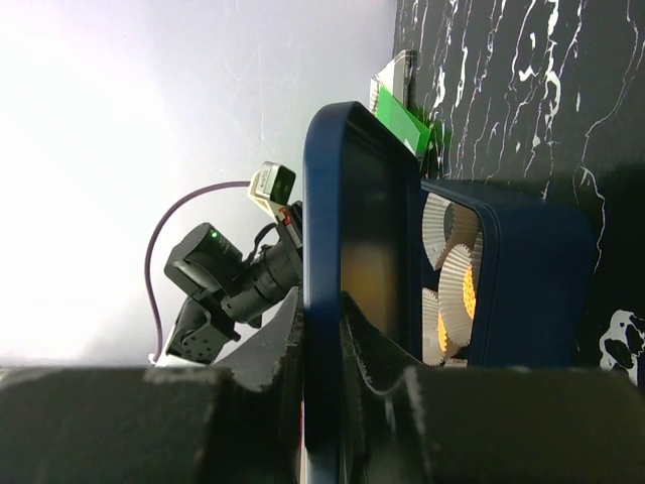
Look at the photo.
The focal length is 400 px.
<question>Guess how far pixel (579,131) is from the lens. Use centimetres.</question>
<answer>about 21.4 centimetres</answer>
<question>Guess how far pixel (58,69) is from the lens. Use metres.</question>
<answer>about 0.649 metres</answer>
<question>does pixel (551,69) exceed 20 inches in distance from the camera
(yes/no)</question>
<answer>no</answer>
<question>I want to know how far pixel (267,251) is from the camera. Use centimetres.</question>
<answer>about 43.9 centimetres</answer>
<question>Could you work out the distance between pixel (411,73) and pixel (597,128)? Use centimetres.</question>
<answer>about 36.2 centimetres</answer>
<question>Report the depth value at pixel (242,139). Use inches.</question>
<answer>about 28.2 inches</answer>
